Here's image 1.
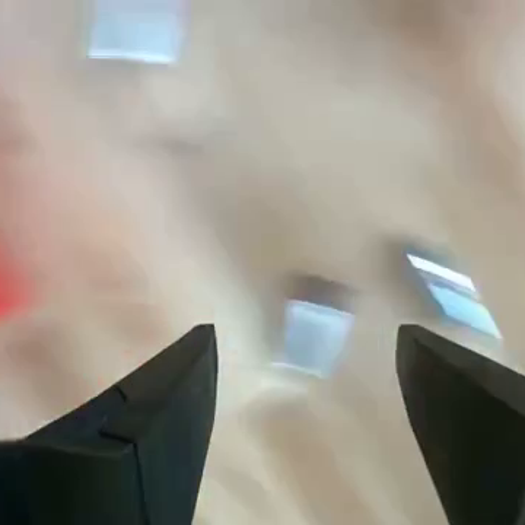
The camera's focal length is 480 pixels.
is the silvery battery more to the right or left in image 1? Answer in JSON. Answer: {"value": "left"}
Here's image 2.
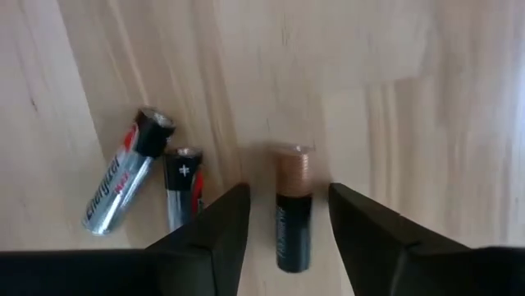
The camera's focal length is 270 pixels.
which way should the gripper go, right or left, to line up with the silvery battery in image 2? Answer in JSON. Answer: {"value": "left"}
